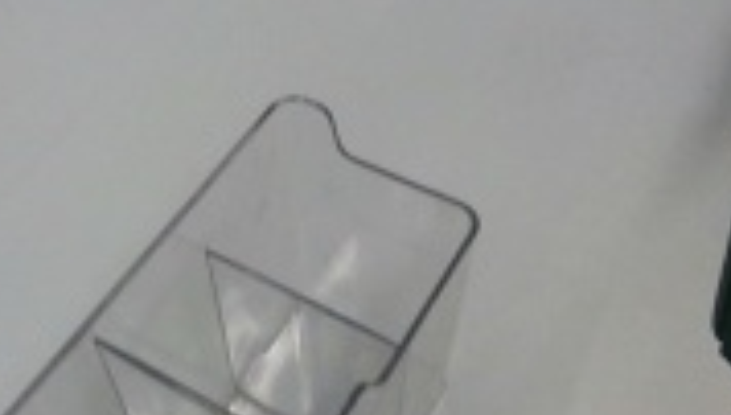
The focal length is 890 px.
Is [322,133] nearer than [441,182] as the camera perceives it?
Yes

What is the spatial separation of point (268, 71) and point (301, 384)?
15.8 cm

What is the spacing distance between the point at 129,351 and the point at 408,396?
0.253ft

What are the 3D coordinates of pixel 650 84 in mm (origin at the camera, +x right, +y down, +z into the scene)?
(119, -52, 390)

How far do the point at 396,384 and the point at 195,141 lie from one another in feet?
0.61

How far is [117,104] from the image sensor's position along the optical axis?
1.256 ft

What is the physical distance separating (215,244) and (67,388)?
58mm

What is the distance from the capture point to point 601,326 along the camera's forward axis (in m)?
0.32

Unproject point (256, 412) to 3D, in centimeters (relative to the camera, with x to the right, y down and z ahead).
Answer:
(-3.7, 6.8, 29.2)

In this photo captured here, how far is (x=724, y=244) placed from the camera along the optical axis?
34.0 centimetres

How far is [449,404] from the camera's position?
0.977 ft

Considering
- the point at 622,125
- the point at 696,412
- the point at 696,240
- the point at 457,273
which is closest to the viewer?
the point at 457,273

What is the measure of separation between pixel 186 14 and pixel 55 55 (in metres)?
0.06

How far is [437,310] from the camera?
8.94 inches

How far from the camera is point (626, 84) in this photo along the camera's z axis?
1.280 ft

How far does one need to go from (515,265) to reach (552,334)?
0.03m

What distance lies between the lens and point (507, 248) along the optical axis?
33.8cm

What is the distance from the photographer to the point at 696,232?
1.123ft

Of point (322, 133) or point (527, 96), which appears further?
point (527, 96)

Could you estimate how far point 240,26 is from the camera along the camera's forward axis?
41.4 centimetres

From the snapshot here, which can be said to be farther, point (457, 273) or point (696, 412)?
point (696, 412)

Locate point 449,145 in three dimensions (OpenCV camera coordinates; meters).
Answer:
(0.033, -0.025, 0.369)

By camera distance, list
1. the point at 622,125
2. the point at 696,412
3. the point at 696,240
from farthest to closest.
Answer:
the point at 622,125 > the point at 696,240 > the point at 696,412
